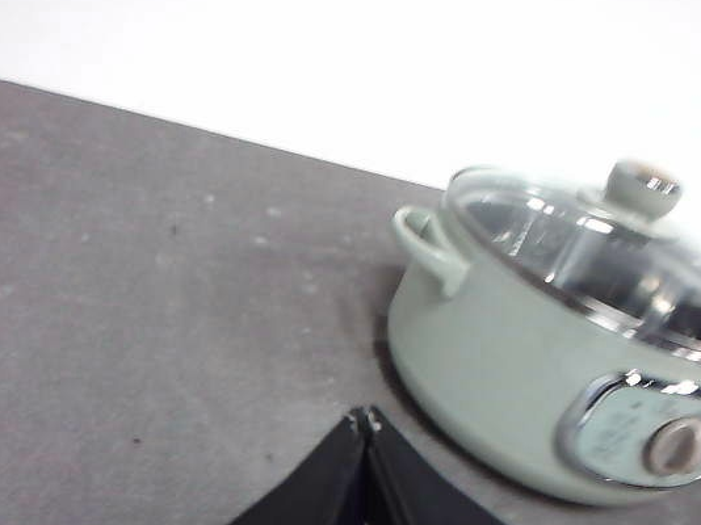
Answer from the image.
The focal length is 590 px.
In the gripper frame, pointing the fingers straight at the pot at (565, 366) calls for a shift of 11 centimetres to the right and 7 centimetres down.
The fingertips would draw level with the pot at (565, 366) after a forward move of 18 centimetres.
